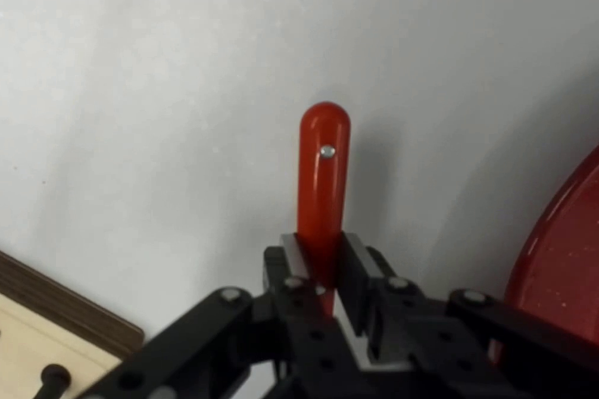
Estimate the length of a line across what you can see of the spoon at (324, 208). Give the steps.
Actual size ≈ 1.6 cm
Opposite edges: (298, 206), (342, 210)
Size in pixels = sqrt((342 - 298)^2 + (210 - 206)^2) = 44 px
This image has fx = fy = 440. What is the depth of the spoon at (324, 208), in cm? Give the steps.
Distance = focal length * actual size / size in pixels = 440 * 1.6 / 44 = 16.0 cm
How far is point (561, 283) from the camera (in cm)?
17.8
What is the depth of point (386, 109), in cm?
18.4
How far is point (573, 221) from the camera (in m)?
0.167
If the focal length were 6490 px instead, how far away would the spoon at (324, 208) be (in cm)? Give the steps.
Distance = focal length * actual size / size in pixels = 6490 * 1.6 / 44 = 236.0 cm
